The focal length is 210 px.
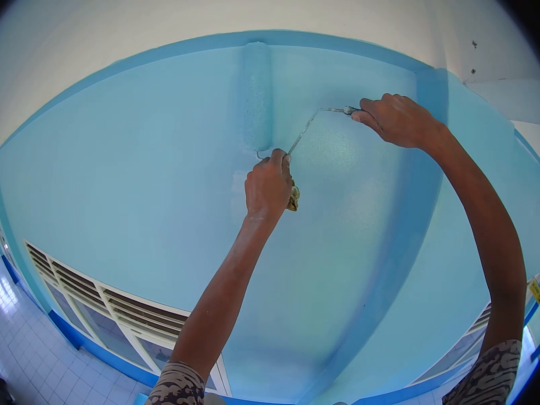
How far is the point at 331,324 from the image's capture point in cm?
64.9

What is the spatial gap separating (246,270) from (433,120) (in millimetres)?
355

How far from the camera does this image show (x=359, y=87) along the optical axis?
0.397m

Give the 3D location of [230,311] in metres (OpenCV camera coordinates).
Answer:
(-0.059, 0.166, 0.282)

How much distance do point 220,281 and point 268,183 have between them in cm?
17.1

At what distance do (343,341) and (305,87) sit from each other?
885 millimetres

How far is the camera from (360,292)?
57.3cm

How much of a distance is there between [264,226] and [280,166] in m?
0.108

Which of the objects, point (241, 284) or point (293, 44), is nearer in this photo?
point (241, 284)

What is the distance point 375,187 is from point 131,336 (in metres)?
1.496

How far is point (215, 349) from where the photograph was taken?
25.9 cm

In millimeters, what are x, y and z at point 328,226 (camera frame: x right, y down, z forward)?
(153, 60, 521)

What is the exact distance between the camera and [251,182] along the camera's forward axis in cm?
35.4

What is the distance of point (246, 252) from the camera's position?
30.1 cm

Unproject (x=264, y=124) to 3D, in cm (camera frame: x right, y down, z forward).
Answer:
(-1.0, -15.3, 39.0)

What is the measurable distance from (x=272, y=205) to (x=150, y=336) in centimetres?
114.8

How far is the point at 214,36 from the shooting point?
30.3 centimetres

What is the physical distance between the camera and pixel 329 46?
0.331m

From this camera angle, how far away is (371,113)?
277mm
